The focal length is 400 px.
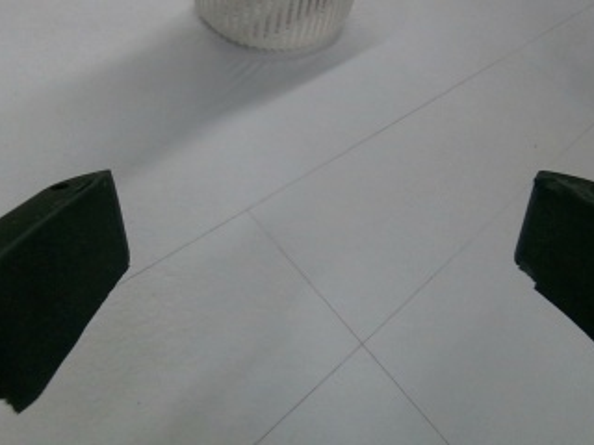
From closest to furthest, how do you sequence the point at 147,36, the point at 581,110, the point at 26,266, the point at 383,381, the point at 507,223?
the point at 26,266
the point at 383,381
the point at 507,223
the point at 147,36
the point at 581,110

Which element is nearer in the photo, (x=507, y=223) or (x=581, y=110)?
(x=507, y=223)

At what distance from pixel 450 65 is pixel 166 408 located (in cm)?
32.0

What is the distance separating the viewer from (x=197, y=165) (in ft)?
0.756

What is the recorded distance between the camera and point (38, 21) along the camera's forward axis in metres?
0.263

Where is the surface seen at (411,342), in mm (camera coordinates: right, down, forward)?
(57, 60, 202)

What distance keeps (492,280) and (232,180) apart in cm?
15.9

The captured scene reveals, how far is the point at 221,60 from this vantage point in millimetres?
280

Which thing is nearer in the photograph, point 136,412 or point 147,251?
point 136,412

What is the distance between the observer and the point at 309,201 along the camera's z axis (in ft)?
0.766

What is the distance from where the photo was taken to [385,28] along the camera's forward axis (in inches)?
13.35

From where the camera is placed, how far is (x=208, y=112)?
0.253 m

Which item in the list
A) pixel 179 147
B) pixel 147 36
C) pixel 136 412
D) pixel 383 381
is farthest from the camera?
pixel 147 36

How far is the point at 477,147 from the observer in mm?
286

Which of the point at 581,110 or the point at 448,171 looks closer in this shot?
the point at 448,171

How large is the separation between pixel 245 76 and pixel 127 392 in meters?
0.207

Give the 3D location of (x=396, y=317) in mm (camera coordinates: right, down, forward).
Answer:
(51, 49, 207)

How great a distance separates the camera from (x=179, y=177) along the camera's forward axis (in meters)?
0.224

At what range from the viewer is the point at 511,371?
0.205 metres

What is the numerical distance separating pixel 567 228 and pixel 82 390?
0.175 metres

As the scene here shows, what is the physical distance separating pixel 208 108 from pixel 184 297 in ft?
0.416

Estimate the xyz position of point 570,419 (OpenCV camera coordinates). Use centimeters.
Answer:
(13.4, 9.7, 19.8)

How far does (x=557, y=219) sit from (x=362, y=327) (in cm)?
13.2
